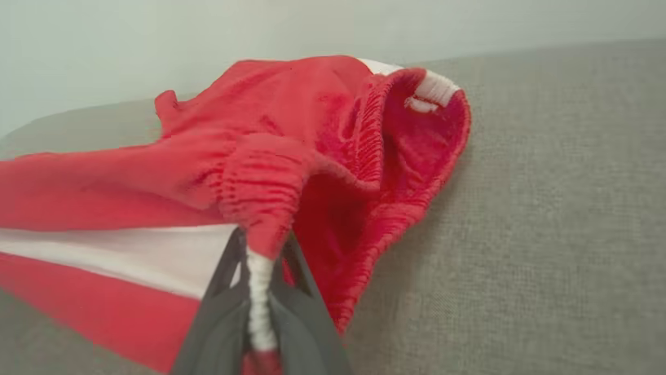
Of the two, pixel (474, 239) and pixel (68, 93), the farther is pixel (68, 93).
The range from the camera to pixel (606, 170) is 8.4 inches.
Straight-line distance, pixel (567, 250) to pixel (68, 93): 31.3 inches.
Seen from the camera, pixel (414, 368) lies at a depth of 5.8 inches.
From where the picture was taken, pixel (585, 266) is about 6.7 inches away.
The straight-line distance between pixel (606, 170) and pixel (431, 249) is 3.8 inches.
